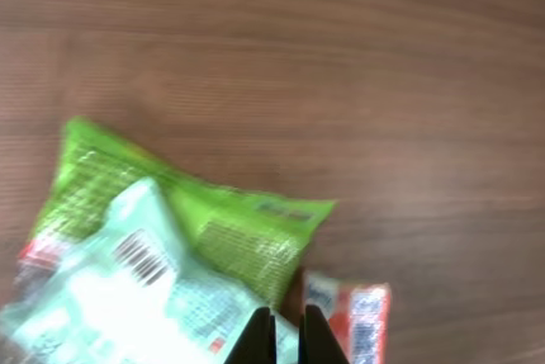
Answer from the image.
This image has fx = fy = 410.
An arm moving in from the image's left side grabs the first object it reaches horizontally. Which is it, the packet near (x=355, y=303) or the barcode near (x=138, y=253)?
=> The barcode.
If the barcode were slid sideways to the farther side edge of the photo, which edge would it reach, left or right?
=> Right.
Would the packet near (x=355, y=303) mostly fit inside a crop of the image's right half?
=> Yes.
